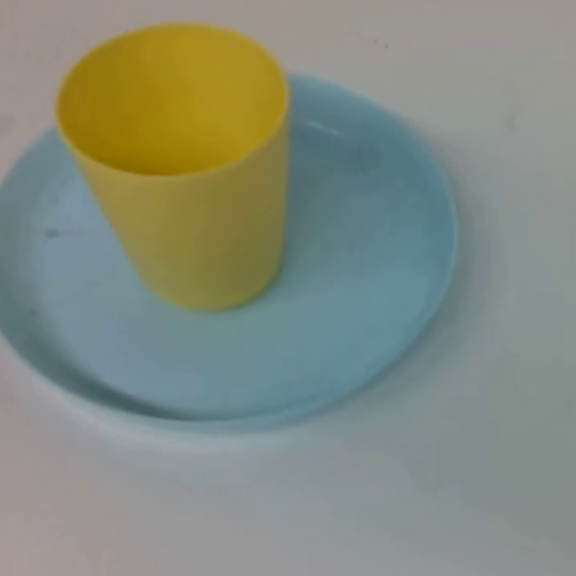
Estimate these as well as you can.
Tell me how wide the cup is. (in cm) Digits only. 6.9
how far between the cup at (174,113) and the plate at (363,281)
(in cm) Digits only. 9.6
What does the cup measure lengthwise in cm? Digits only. 10.0
